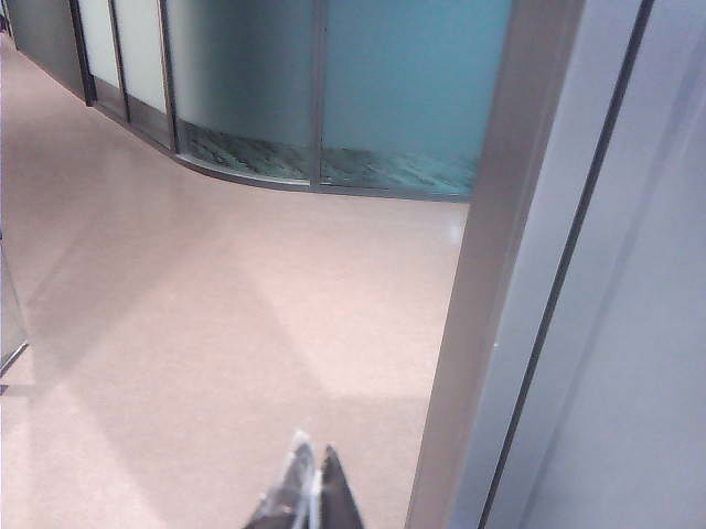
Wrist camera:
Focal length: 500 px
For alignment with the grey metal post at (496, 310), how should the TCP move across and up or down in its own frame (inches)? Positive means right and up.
(3.2, -3.0)
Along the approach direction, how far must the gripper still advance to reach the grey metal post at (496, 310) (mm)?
165
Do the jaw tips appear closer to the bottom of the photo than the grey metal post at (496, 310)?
yes
